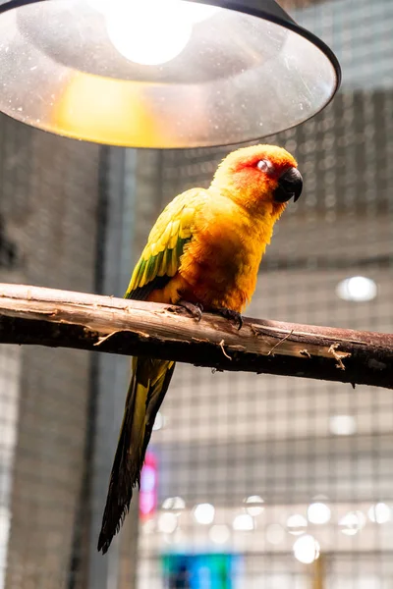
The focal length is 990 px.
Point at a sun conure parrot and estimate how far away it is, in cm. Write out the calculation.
Location: (196, 281)
Opposite edges: (98, 549), (260, 145)
Size in the image = √((260 − 98)² + (549 − 145)²) = 435 px
Real size ≈ 29.0 cm
Distance = focal length × real size ÷ size in the image = 990 × 29.0 ÷ 435 = 66.0 cm
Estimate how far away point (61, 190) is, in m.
0.938
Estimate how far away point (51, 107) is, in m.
0.571
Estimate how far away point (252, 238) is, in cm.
66.0
